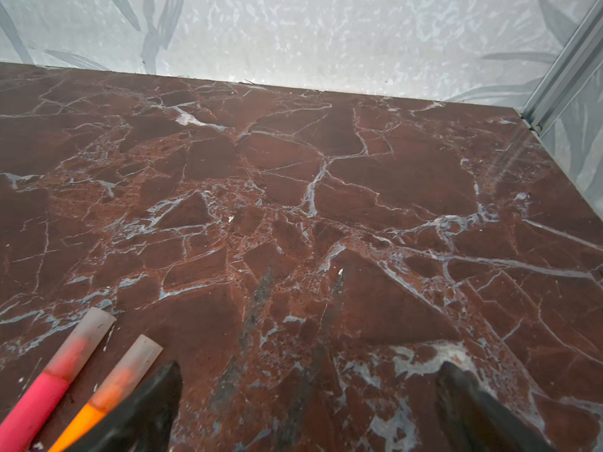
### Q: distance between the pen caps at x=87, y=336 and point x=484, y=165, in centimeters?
Just about 37.0 centimeters.

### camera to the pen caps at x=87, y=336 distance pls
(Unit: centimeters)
I'd estimate 14.9 centimeters.

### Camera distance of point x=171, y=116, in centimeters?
Somewhere near 31.3 centimeters.

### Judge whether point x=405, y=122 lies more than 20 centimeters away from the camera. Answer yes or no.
yes

